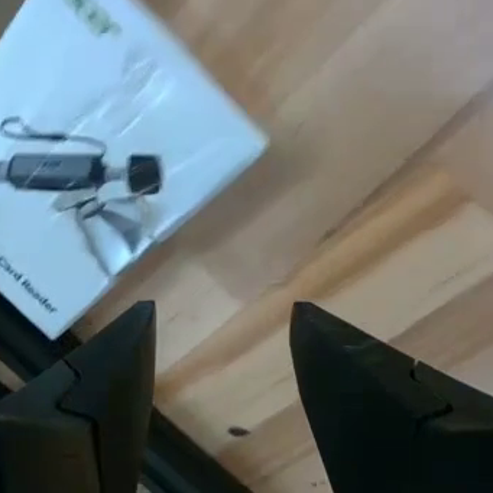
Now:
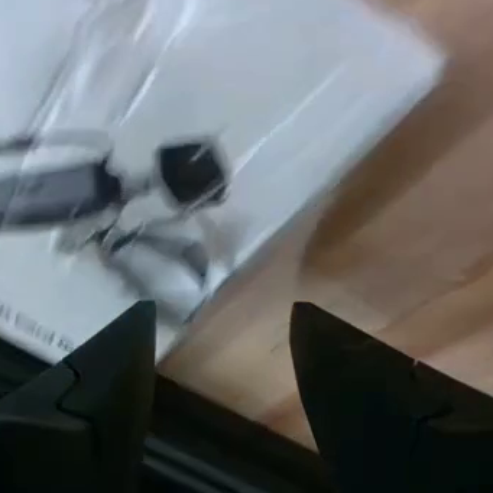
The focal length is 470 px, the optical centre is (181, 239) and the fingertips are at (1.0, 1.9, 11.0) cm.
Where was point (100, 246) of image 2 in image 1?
[78, 211]
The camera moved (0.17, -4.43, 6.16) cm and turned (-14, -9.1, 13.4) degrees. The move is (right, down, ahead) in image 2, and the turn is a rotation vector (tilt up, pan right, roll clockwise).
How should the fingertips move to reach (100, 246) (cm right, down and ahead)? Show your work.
Same point in image 1: (78, 211)
Lens distortion: small
Without the rotation = (78, 211) rotated by (14, 9.1, -13.4) degrees = (134, 111)
Shift in y = 111 - 246 = -135 px
Pixels from centre = 111 - 239 = -128 px
Depth = (focal length × move down - pixels from centre × move ahead) / shift = (470 × (-4.43) - (-128) × 6.16) / (-135) = (-2082.1 - (-788.48)) / (-135) = -1293.62 / (-135) = 9.6 cm
Right of the camera = (x - centre x) × depth / focal length = (100 - 181) × 9.6 / 470 = -1.7 cm
Down from the camera = (y - centre y) × depth / focal length = (246 - 239) × 9.6 / 470 = 0.1 cm
From the fingertips = (right, down, depth) - fingertips = (-1.7, 0.1, 9.6) - (1.0, 1.9, 11.0) = (-2.7, -1.8, -1.4) cm
Would closing now pinch that exact spot? no
